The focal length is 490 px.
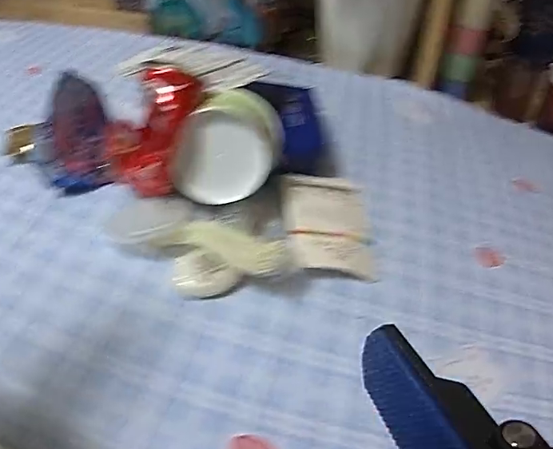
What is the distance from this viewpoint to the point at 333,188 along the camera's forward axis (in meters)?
0.42

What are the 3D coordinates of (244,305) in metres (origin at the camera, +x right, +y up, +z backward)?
(-0.020, -0.054, -0.326)

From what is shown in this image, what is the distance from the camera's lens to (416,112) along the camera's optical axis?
0.61m

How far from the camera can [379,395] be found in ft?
0.36

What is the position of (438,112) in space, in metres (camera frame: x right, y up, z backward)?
(0.220, 0.143, -0.620)

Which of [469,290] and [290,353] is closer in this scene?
[290,353]

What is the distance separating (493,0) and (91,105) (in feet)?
1.85

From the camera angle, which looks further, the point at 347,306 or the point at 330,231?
the point at 330,231

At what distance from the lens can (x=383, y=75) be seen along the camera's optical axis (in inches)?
27.98

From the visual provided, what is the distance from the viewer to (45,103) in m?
0.49

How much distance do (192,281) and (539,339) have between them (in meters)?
0.27

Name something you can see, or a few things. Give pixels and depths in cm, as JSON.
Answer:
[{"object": "table", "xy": [328, 404], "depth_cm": 27.8}]

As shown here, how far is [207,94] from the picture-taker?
36.5 centimetres

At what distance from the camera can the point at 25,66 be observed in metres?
0.56

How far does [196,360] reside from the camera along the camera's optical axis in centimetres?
28.6

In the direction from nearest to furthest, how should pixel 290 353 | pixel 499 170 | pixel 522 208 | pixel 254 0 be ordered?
pixel 290 353, pixel 522 208, pixel 499 170, pixel 254 0

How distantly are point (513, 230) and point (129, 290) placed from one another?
35.7 cm

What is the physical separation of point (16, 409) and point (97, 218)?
170 millimetres
